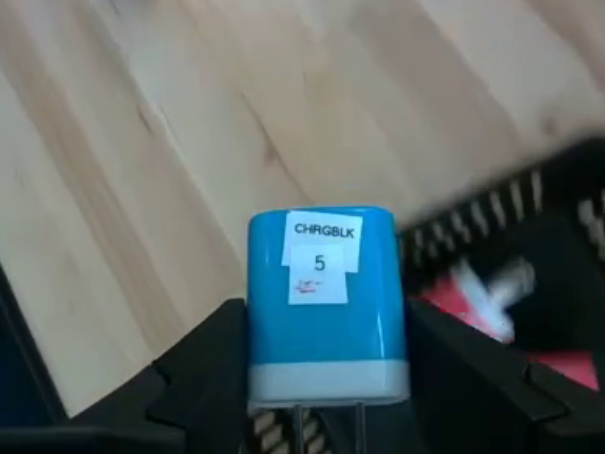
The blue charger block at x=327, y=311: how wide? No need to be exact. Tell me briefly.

The real width of the blue charger block at x=327, y=311 is roughly 3 cm.

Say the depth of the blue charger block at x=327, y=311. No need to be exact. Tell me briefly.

The blue charger block at x=327, y=311 lies at roughly 10 cm from the camera.

